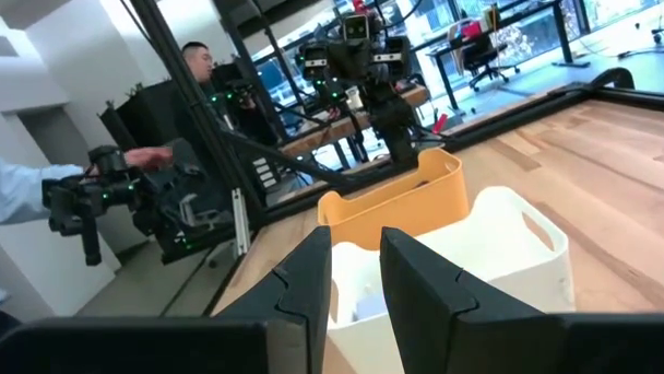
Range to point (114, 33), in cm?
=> 356.1 cm
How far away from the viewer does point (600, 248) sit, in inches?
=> 13.1 in
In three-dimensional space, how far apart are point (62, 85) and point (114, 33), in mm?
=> 837 mm
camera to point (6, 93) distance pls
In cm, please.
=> 340.3 cm
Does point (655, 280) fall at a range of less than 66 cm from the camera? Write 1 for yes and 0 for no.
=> 1
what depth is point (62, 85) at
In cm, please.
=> 373.4 cm
